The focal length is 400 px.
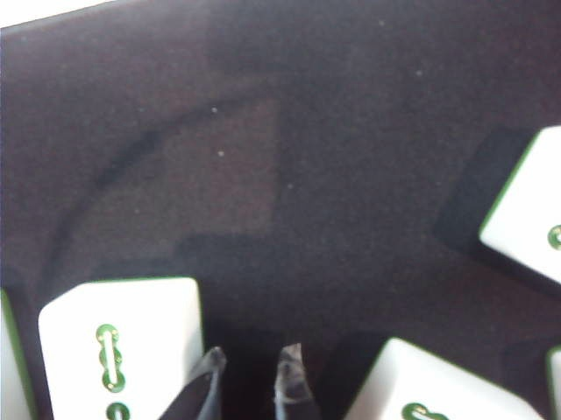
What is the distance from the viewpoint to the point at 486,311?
0.361ft

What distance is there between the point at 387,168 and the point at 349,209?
0.048 feet

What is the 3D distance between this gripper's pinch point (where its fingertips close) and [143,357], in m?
0.03

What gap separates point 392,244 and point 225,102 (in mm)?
59

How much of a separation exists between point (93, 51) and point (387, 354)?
0.11 meters

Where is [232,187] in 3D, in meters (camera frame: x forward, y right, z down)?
(0.108, -0.015, -0.006)

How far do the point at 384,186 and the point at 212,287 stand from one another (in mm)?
55

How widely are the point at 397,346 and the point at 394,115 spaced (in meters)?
0.06

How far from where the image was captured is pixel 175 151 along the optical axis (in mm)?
107

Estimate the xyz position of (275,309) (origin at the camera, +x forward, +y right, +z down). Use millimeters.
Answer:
(112, -3, 28)

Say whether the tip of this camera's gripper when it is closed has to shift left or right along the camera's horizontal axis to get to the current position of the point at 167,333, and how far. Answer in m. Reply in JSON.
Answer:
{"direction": "left", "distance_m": 0.020}

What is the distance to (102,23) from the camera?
103 mm

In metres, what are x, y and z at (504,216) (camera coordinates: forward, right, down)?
(0.098, 0.053, 0.001)

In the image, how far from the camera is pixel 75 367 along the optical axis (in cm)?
10.0

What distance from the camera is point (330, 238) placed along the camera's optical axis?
0.357 ft

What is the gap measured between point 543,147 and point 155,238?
0.10 metres

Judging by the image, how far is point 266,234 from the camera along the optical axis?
0.11 meters

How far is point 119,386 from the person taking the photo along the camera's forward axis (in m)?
0.10

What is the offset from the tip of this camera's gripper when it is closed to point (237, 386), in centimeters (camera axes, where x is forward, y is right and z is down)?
(2.0, -0.5, 1.3)

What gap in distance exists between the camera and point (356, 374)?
114 millimetres

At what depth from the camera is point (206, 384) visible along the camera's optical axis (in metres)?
0.08
